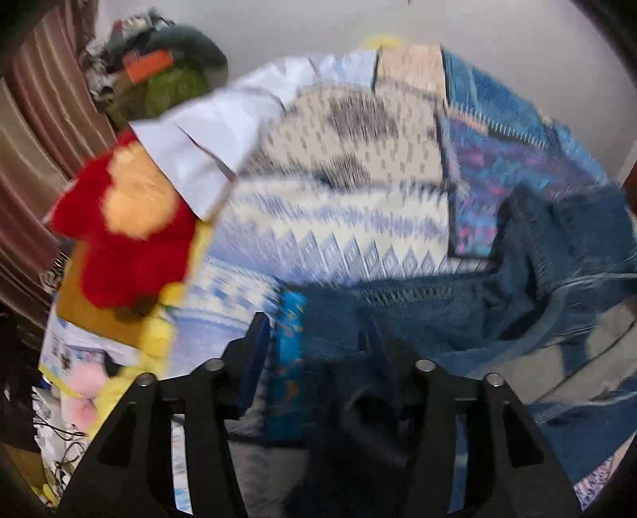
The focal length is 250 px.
Operator: Give a pixel on a dark blue garment, and its distance along the optical axis in inches.
Robot: x=518, y=286, 5.5 inches
Operator: Point to a white cloth, then give the depth in inches.
Robot: x=215, y=131, 11.5 inches
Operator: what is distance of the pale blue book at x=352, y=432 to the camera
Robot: not in this picture
Operator: Distance, the spot at pixel x=417, y=78 to the spot at pixel x=192, y=229?
Robot: roughly 17.4 inches
